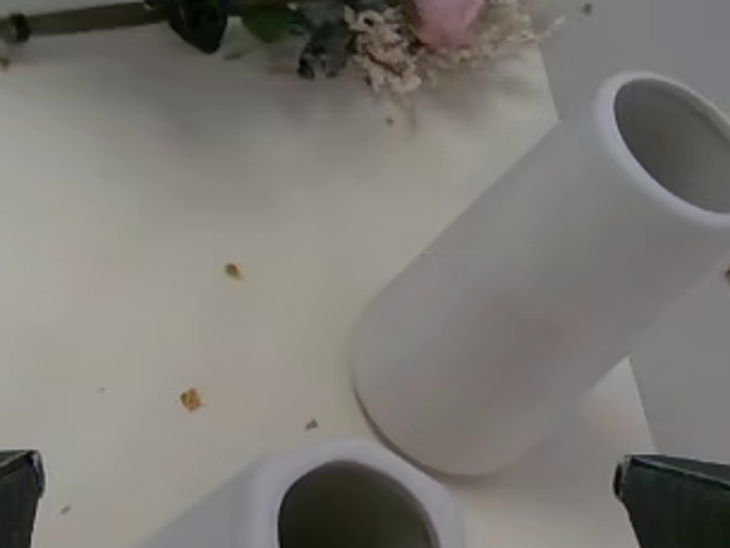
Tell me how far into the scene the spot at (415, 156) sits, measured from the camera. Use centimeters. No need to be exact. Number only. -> 45
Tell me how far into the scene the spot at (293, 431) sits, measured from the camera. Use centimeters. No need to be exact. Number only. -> 34
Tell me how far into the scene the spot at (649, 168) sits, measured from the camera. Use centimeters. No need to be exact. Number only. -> 30
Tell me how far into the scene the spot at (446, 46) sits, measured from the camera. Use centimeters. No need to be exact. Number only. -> 48
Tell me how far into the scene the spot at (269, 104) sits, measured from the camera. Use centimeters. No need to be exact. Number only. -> 42
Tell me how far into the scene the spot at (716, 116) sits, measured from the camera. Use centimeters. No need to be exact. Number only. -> 30
